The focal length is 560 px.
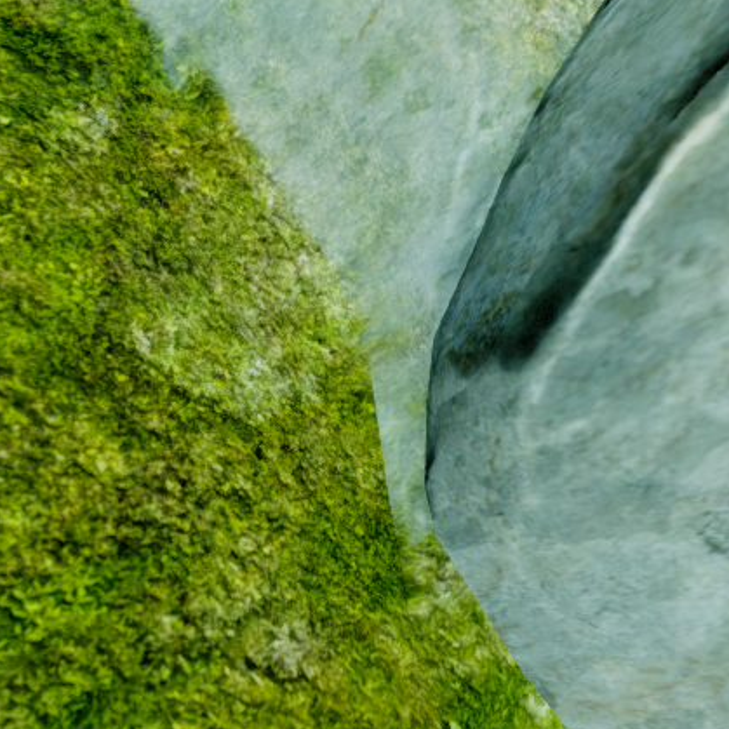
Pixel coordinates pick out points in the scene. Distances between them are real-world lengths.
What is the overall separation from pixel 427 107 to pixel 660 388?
662 millimetres

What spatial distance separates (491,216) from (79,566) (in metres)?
0.87

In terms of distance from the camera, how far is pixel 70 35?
928 millimetres

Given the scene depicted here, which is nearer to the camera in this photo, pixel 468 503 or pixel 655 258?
pixel 655 258

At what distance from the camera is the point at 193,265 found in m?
0.97

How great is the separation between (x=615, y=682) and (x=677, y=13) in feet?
3.53

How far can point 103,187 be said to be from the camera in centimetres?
91

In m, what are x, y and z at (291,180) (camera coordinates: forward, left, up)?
(1.10, 0.15, 0.37)

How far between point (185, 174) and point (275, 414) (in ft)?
1.52

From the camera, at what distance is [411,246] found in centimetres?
113

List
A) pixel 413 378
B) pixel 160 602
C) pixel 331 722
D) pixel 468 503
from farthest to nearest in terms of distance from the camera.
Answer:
pixel 413 378
pixel 468 503
pixel 331 722
pixel 160 602

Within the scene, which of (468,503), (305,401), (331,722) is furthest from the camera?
(305,401)

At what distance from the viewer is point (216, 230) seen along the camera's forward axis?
1019 mm

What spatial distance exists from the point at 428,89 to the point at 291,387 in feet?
2.03

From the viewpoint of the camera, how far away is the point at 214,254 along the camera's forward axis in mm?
1006

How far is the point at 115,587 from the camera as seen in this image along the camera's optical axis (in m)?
0.76

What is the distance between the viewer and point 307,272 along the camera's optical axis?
1115 millimetres

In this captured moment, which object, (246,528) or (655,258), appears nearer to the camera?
(655,258)

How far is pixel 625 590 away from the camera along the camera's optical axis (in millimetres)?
883

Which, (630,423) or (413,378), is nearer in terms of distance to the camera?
(630,423)

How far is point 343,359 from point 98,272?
471 millimetres

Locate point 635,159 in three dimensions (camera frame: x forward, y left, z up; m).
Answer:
(0.73, -0.36, 0.27)

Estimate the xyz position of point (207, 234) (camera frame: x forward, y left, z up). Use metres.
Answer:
(1.01, 0.28, 0.24)
